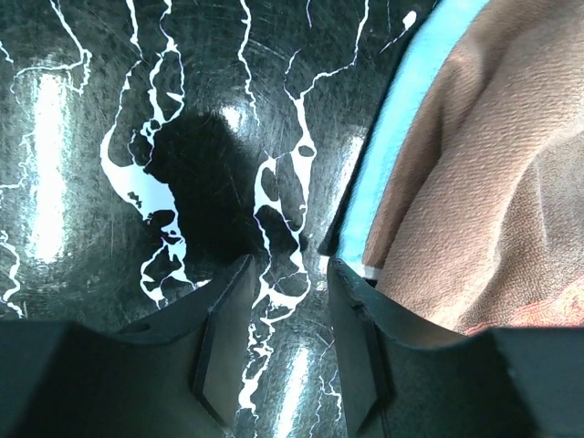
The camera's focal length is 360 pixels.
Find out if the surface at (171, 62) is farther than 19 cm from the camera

No.

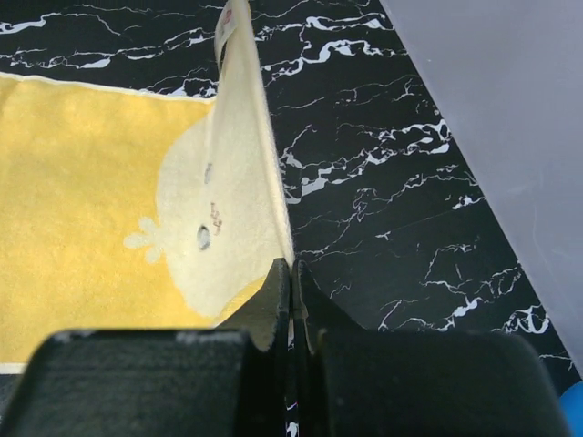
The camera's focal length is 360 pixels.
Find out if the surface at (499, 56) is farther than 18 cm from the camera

Yes.

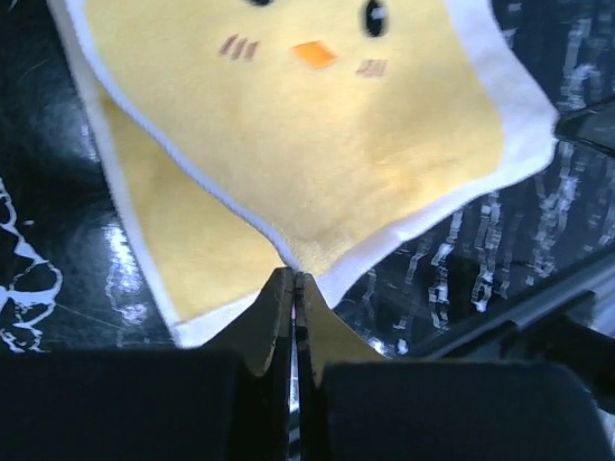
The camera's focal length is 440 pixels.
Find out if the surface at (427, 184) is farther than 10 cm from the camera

Yes.

